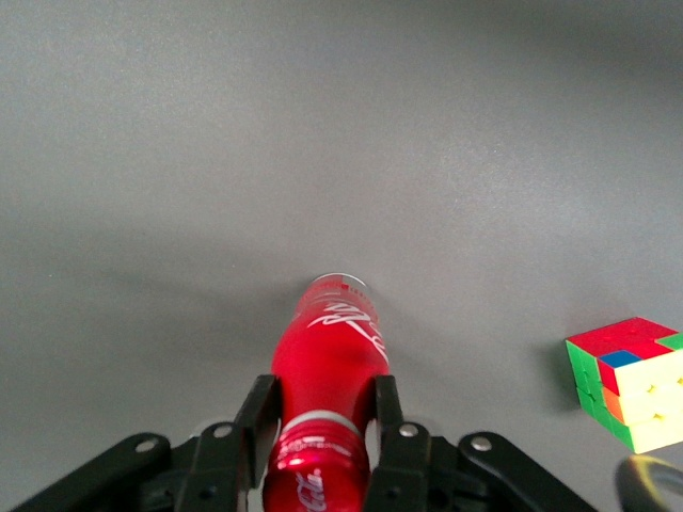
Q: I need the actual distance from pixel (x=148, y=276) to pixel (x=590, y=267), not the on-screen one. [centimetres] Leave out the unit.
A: 30.8
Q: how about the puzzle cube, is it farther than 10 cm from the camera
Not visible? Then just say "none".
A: yes
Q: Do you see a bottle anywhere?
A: yes
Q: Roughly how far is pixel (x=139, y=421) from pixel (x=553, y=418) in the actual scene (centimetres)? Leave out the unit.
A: 30.4
